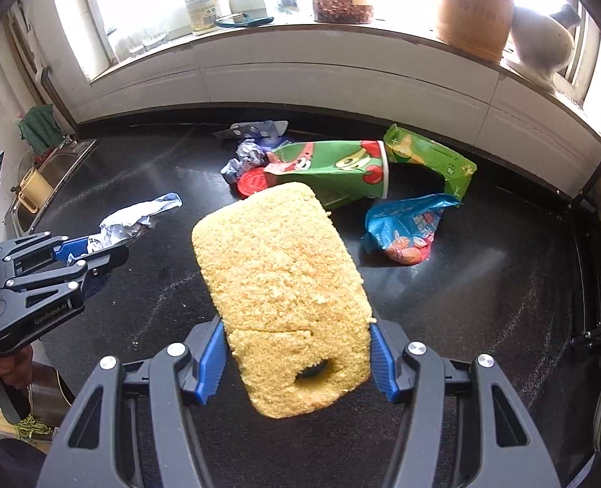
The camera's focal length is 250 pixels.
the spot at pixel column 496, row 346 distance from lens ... 0.176 m
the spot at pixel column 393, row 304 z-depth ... 0.216 m
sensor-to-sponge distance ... 0.098 m
